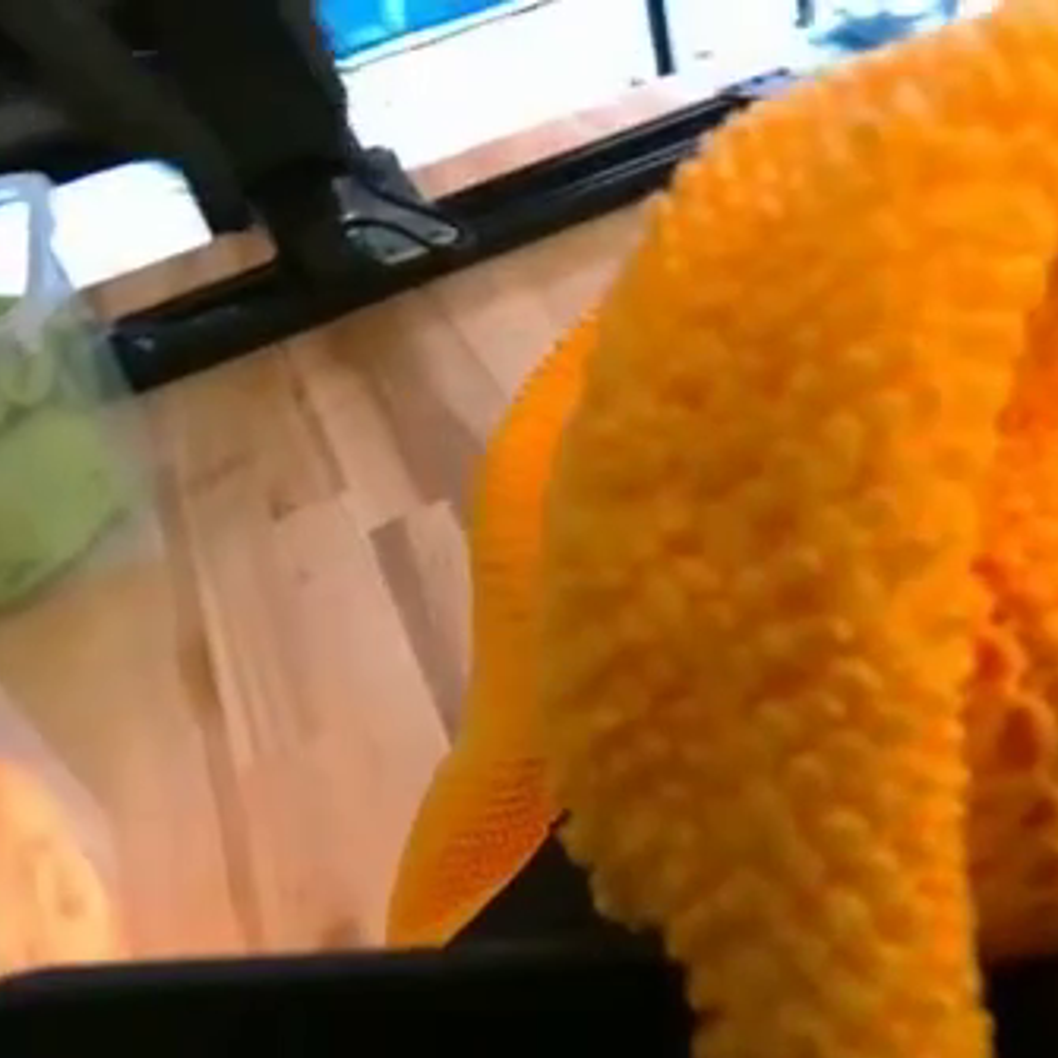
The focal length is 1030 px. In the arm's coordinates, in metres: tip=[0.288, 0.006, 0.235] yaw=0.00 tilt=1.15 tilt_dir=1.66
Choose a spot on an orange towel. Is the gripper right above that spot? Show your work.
Orange towel: pixel (1015, 570)
Where the gripper would land: (754, 745)
Offset right in the image ≈ 0.020 m
Offset up in the image ≈ -0.018 m (measured parallel to the ground, though from here the point appears above the landing spot)
Image right, in the arm's axes = (cos(yaw), sin(yaw)) = (cos(0.00), sin(0.00)) = (1.000, 0.000)
Image up, in the arm's axes = (-sin(yaw), cos(yaw)) = (0.000, 1.000)
Move = offset right * image right + offset up * image up = 0.020 * (1.000, 0.000) + (-0.018) * (0.000, 1.000) = (0.020, -0.018) m
Goal = tip + move = (0.288, 0.006) + (0.020, -0.018) = (0.308, -0.012) m
Distance to move = sqrt(0.020^2 + (-0.018)^2) = 0.027 m
Lined up (within 0.02 m)? 0.027 >= 0.02, so no
